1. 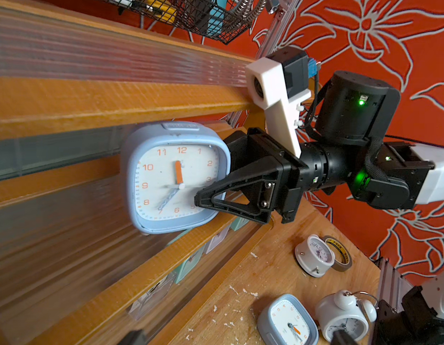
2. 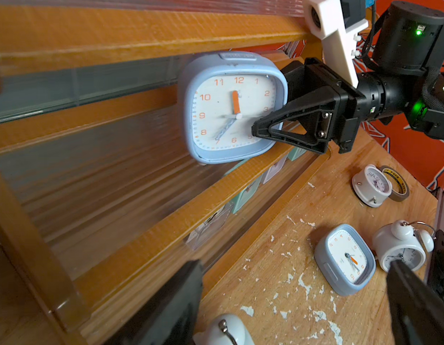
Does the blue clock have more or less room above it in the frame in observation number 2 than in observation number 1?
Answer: less
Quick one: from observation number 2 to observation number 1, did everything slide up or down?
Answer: down
